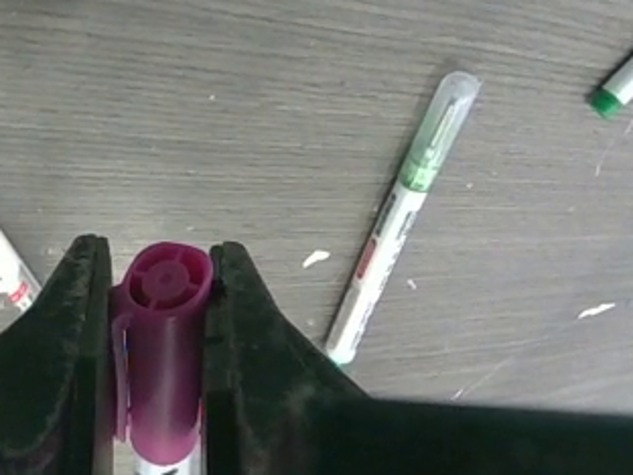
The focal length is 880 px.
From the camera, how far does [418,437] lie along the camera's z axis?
1.39 inches

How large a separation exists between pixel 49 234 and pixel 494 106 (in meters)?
0.163

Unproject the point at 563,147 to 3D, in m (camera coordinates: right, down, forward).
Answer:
(0.095, -0.037, 0.365)

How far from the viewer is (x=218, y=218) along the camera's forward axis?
0.904 feet

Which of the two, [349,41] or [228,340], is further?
[349,41]

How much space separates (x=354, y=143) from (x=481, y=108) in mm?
54

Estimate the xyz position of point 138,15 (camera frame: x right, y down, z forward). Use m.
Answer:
(-0.043, -0.054, 0.207)

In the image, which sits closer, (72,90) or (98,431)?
(98,431)

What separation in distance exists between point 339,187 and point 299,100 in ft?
0.159

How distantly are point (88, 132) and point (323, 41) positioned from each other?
0.073 metres

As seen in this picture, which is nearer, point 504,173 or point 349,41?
point 349,41

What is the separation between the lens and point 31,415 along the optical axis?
0.073m

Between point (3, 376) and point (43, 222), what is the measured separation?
0.158m

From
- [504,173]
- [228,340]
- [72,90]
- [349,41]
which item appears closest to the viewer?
[228,340]

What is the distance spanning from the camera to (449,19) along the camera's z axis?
273 mm

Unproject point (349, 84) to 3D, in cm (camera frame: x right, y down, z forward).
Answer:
(0.9, -4.7, 26.8)

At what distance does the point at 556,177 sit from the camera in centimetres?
37.8

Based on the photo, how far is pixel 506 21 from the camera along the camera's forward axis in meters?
0.289

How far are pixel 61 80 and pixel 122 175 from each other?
41mm

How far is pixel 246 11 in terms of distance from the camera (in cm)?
22.5

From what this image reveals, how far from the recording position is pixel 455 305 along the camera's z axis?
1.340ft

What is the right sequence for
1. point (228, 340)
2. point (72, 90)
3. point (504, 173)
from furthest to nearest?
1. point (504, 173)
2. point (72, 90)
3. point (228, 340)

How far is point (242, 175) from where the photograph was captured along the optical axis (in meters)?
0.269
